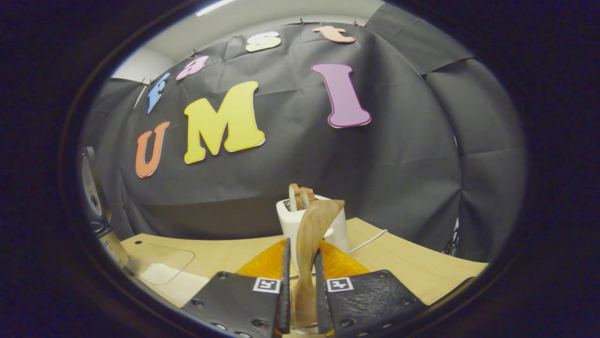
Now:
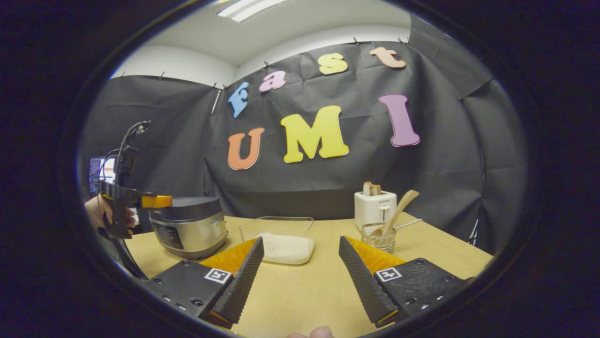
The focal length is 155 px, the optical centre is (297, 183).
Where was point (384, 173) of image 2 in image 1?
[321, 168]
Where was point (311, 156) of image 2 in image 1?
[215, 151]
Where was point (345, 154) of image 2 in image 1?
[260, 144]
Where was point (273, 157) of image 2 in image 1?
[174, 158]
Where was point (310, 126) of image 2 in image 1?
[216, 110]
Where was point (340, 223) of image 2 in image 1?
[264, 244]
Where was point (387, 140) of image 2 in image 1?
[323, 119]
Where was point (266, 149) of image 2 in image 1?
[168, 148]
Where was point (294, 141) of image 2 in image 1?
[195, 132]
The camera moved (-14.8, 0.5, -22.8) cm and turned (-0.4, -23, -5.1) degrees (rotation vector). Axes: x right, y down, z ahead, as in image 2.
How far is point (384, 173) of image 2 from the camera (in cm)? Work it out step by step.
Match in image 1: (321, 168)
Lens distortion: too large to triangulate
Depth by eye ~ 66.1 cm
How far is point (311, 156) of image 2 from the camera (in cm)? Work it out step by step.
Match in image 1: (215, 151)
Lens distortion: too large to triangulate
Depth by eye ~ 80.6 cm
